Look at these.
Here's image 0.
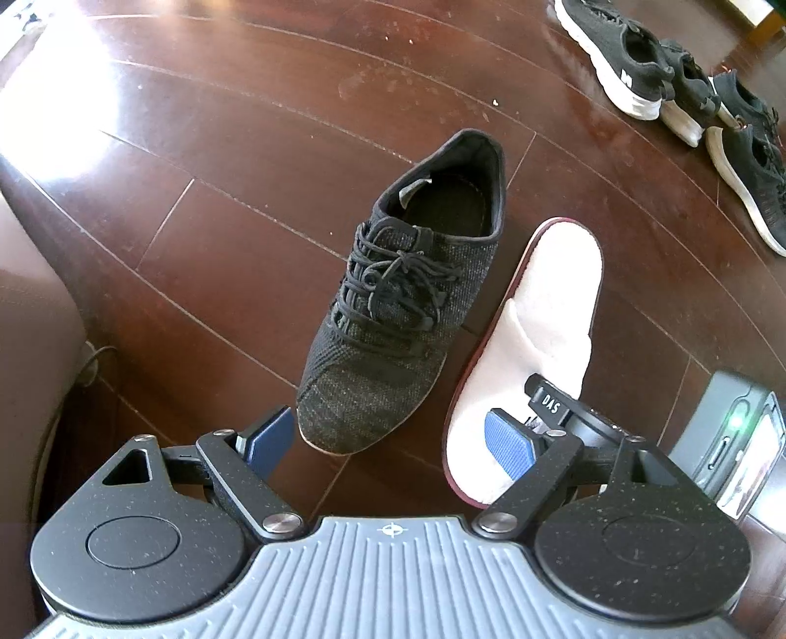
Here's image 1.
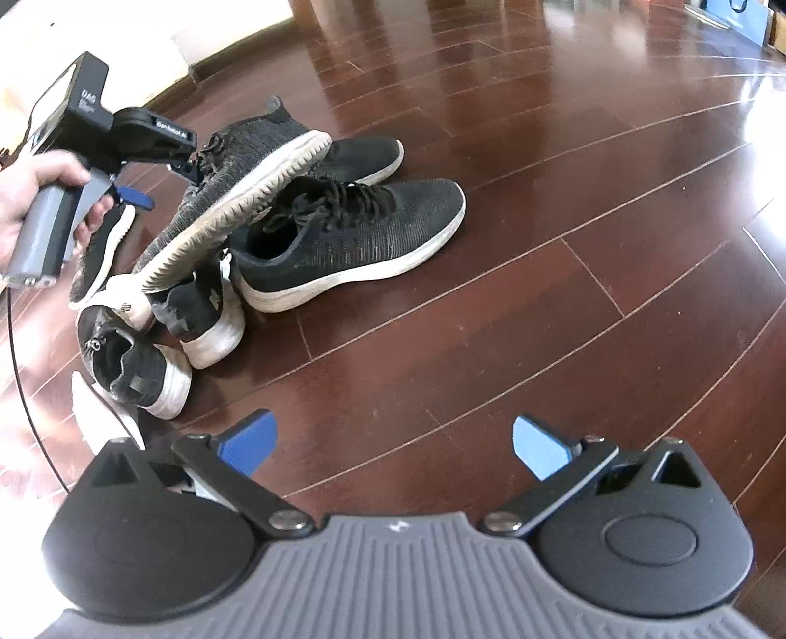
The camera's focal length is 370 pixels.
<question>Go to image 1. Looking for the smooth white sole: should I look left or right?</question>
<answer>left</answer>
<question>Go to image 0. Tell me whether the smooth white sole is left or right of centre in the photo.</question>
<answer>right</answer>
